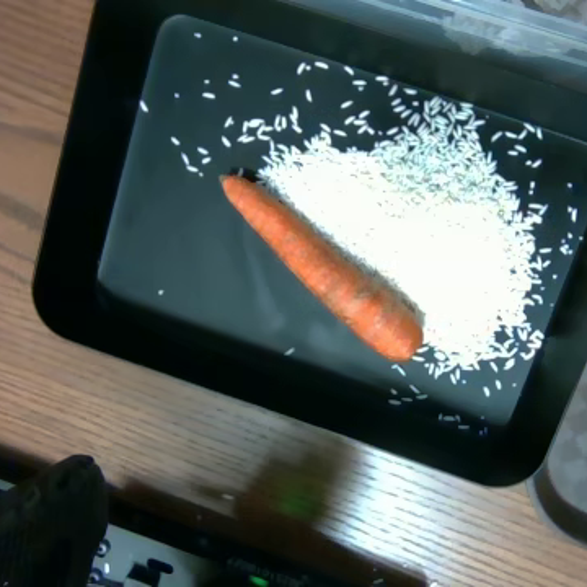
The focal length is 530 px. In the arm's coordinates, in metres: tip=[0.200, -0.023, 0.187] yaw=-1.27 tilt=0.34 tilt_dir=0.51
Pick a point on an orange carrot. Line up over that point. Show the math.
Orange carrot: pixel (359, 300)
Where the gripper would land: (374, 319)
Gap right in the image ≈ -0.007 m
Gap up in the image ≈ 0.010 m
Image right, in the arm's axes = (cos(yaw), sin(yaw)) = (cos(-1.27), sin(-1.27)) = (0.296, -0.955)
Image up, in the arm's axes = (-sin(yaw), cos(yaw)) = (0.955, 0.296)
Move = gap right * image right + gap up * image up = -0.007 * (0.296, -0.955) + 0.010 * (0.955, 0.296) = (0.007, 0.010) m
Target = tip + move = (0.200, -0.023) + (0.007, 0.010) = (0.207, -0.013) m
Length of the move = sqrt(0.007^2 + 0.010^2) = 0.012 m
Lined up before moving (within 0.02 m)? 0.012 < 0.02, so yes
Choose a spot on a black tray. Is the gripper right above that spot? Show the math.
Black tray: pixel (145, 235)
Where the gripper would land: (374, 319)
Gap right in the image ≈ -0.130 m
Gap up in the image ≈ 0.041 m
Image right, in the arm's axes = (cos(yaw), sin(yaw)) = (cos(-1.27), sin(-1.27)) = (0.296, -0.955)
Image up, in the arm's axes = (-sin(yaw), cos(yaw)) = (0.955, 0.296)
Move = gap right * image right + gap up * image up = -0.130 * (0.296, -0.955) + 0.041 * (0.955, 0.296) = (0.001, 0.136) m
Target = tip + move = (0.200, -0.023) + (0.001, 0.136) = (0.201, 0.113) m
Length of the move = sqrt(0.001^2 + 0.136^2) = 0.136 m
Lined up (within 0.02 m)? 0.136 >= 0.02, so no
